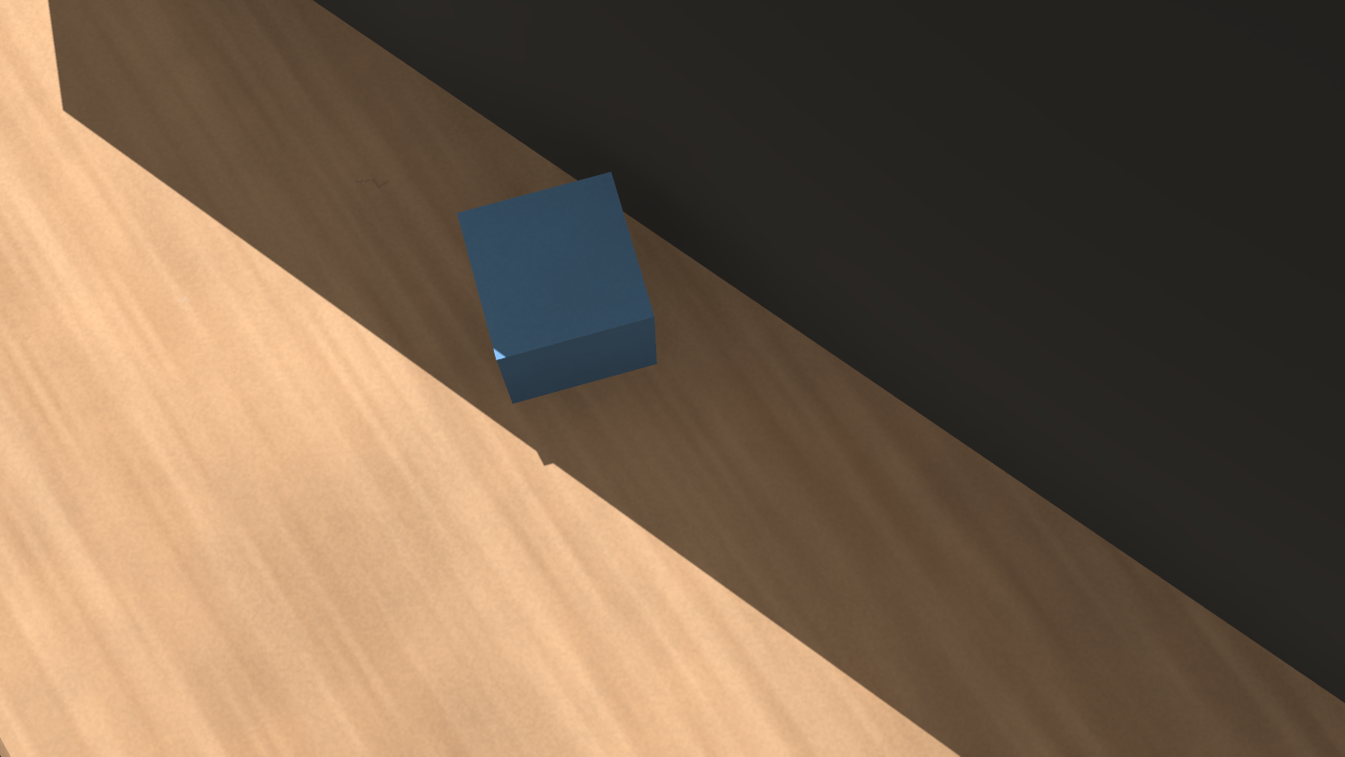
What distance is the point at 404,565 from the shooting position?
11.51 inches

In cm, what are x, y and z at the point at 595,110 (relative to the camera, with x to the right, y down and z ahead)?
(-1.3, -4.5, 27.5)

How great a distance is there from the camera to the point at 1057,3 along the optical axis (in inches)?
6.47

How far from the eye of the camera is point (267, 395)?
0.301m

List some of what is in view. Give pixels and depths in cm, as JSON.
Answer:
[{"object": "cube", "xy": [560, 287], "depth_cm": 27.8}]

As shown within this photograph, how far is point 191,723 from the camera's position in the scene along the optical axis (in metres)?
0.285

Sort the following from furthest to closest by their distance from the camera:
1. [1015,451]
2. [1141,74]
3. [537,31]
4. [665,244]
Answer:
1. [665,244]
2. [1015,451]
3. [537,31]
4. [1141,74]

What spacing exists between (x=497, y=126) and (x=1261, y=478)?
158 millimetres

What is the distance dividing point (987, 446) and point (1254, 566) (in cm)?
5.2

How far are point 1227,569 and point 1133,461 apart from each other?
0.096ft

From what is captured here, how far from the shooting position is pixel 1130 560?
292 millimetres

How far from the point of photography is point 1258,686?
286 mm

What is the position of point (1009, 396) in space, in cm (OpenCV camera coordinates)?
(5.4, 0.3, 26.4)

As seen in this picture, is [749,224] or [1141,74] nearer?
[1141,74]

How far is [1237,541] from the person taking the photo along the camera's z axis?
25.4cm

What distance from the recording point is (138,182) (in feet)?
1.029

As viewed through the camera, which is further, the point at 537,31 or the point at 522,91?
the point at 522,91

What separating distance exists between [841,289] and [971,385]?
0.088ft
